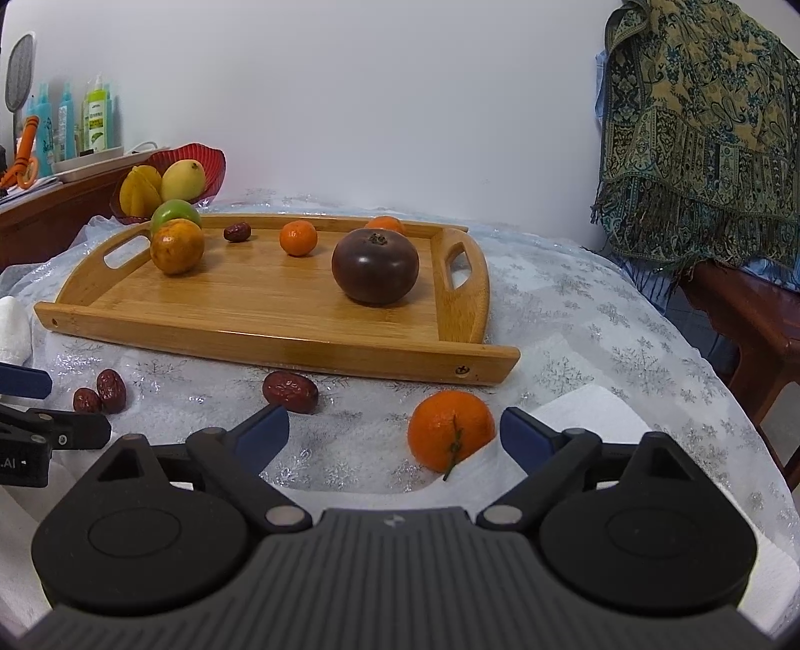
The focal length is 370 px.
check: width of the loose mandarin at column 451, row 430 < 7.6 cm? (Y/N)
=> Y
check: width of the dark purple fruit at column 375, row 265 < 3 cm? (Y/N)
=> N
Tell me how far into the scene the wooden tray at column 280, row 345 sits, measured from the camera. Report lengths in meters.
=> Approximately 0.203 m.
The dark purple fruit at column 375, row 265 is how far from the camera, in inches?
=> It's roughly 10.1 in from the lens.
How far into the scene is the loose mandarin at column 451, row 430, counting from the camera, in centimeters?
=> 15.0 cm or so.
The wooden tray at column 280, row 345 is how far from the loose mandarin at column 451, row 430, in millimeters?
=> That's roughly 108 mm.
